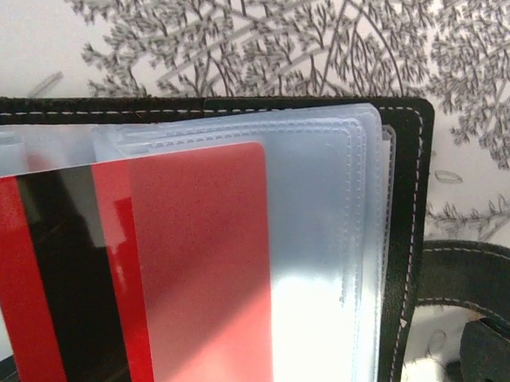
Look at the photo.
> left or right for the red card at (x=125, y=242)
left
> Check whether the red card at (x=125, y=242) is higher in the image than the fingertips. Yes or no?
yes
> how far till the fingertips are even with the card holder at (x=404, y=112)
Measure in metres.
0.025
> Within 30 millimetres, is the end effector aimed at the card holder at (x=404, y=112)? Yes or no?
no
